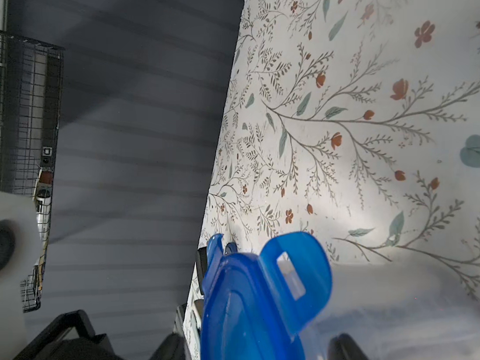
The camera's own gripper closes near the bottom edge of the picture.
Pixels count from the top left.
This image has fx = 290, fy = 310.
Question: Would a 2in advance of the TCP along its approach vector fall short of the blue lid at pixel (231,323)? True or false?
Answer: false

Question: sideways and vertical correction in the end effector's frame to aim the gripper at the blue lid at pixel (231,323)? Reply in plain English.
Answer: The gripper should go 0.5in to the left and 0.9in down.

